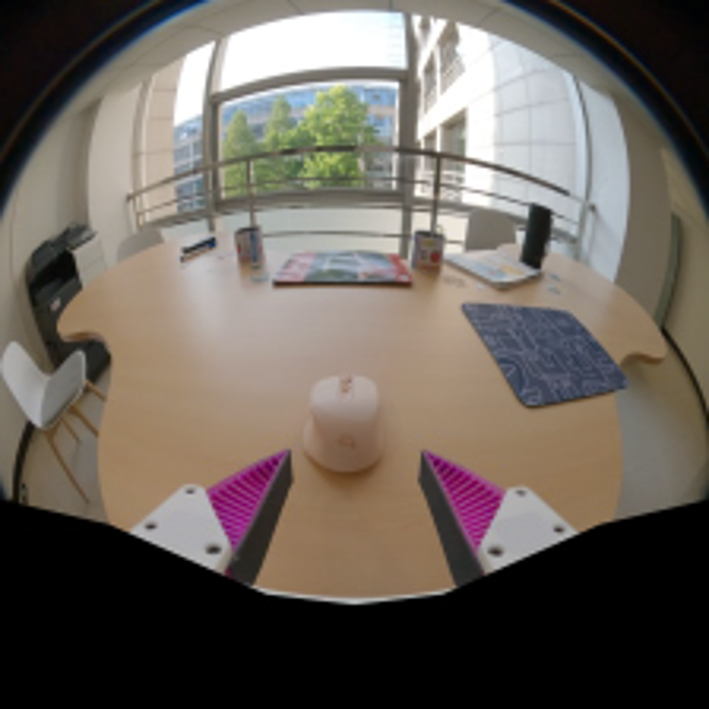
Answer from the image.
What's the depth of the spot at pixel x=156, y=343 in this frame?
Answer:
0.375 m
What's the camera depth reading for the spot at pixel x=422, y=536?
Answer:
0.177 m
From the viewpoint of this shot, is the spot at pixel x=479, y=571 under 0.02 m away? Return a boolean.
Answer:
false
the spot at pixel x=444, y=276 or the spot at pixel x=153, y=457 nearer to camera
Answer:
the spot at pixel x=153, y=457
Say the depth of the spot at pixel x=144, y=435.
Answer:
0.236 m
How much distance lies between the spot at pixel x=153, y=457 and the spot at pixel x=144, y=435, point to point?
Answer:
0.038 m
